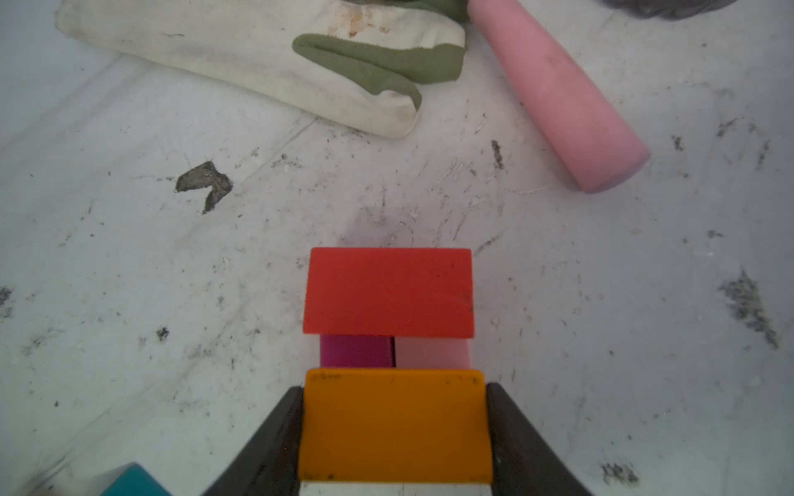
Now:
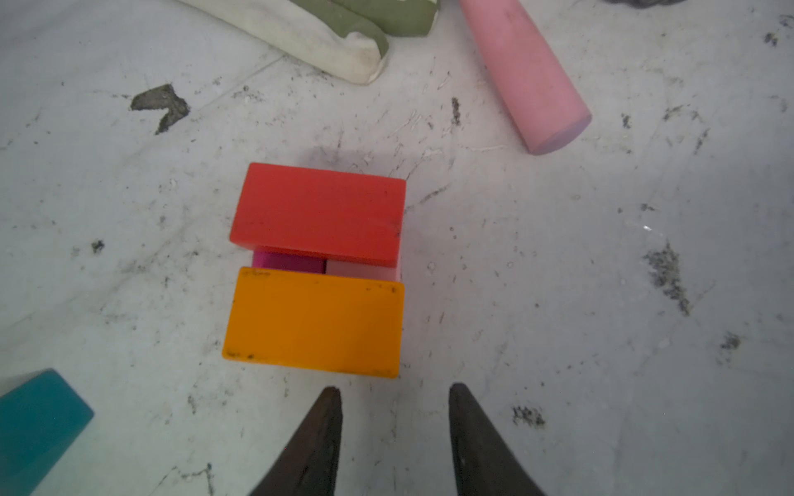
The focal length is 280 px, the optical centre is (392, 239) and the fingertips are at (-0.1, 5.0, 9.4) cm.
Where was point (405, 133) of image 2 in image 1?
[448, 183]
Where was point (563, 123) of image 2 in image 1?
[622, 165]
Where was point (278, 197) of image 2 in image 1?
[344, 282]
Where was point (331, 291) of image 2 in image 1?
[408, 389]
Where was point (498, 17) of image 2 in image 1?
[539, 63]
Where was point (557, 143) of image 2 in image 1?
[614, 182]
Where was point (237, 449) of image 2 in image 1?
out of view
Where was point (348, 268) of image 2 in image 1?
[417, 344]
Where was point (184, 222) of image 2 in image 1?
[242, 300]
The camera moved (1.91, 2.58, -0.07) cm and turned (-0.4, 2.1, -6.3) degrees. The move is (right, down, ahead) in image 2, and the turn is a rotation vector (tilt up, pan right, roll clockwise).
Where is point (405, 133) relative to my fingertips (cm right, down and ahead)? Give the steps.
Same point in image 1: (448, 183)
Lens distortion: small
Corrected for the turn = (448, 183) rotated by (0.4, -2.1, 6.3) degrees = (443, 187)
Disparity in y = 187 - 133 = 54 px
Pixels from centre = 187 - 239 = -52 px
Depth = (focal length · move down - pixels from centre · move ahead) / disparity = (280 · 2.58 - (-52) · (-0.07)) / 54 = (722.4 - 3.64) / 54 = 718.76 / 54 = 13.3 cm
Right of the camera ≈ 0.6 cm
Down from the camera ≈ -4.7 cm
Offset = (right, down, depth) - fingertips = (0.6, -4.7, 13.3) - (-0.1, 5.0, 9.4) = (0.7, -9.7, 3.9) cm
If I closed now, would that point be between the fingertips? no
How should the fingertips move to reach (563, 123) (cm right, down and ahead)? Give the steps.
Same point in image 1: (622, 165)
Lens distortion: small
Corrected for the turn = (622, 165) rotated by (0.4, -2.1, 6.3) degrees = (612, 190)
Disparity in y = 190 - 123 = 67 px
Pixels from centre = 190 - 239 = -49 px
Depth = (focal length · move down - pixels from centre · move ahead) / disparity = (280 · 2.58 - (-49) · (-0.07)) / 67 = (722.4 - 3.43) / 67 = 718.97 / 67 = 10.7 cm
Right of the camera ≈ 6.6 cm
Down from the camera ≈ -4.1 cm
Offset = (right, down, depth) - fingertips = (6.6, -4.1, 10.7) - (-0.1, 5.0, 9.4) = (6.7, -9.1, 1.3) cm
If I closed now, would that point be between the fingertips? no
